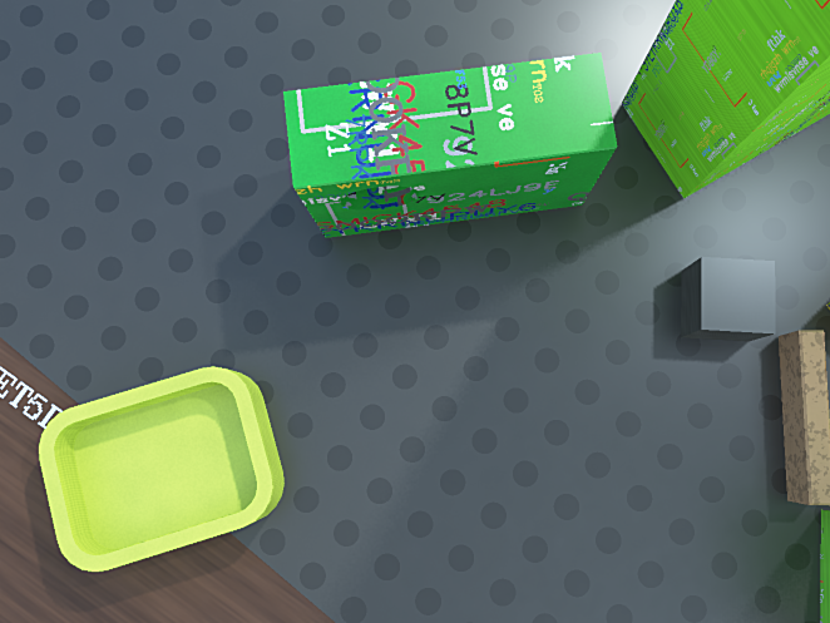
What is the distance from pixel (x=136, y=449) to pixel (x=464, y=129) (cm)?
16.0

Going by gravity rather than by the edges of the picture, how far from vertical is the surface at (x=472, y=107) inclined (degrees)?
90

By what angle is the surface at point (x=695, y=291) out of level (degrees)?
90

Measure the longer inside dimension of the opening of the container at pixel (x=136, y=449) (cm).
6.2

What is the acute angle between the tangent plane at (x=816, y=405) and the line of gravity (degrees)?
90

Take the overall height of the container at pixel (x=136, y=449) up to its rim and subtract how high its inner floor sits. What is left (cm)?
1.5

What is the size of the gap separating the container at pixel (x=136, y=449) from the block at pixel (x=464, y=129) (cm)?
5.8

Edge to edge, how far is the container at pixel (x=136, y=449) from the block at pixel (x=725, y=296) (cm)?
15.1

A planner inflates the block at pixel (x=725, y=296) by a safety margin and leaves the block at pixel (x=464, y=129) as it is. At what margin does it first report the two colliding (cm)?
4.4

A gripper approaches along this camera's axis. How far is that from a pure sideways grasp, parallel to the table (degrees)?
82

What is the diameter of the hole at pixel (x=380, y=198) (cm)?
2.6

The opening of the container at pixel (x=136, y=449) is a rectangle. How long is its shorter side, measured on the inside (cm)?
4.4

